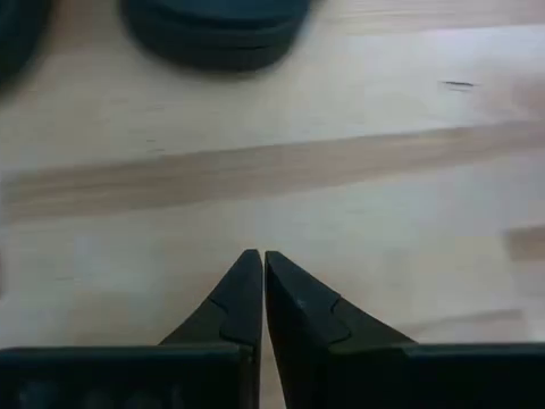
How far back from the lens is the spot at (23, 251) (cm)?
11.9 cm
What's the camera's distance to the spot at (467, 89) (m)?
0.162 m
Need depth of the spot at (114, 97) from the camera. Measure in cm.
13.4 cm
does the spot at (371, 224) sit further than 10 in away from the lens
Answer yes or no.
No
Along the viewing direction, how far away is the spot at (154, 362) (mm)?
33 mm
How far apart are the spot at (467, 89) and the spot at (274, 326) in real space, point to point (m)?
0.133 m
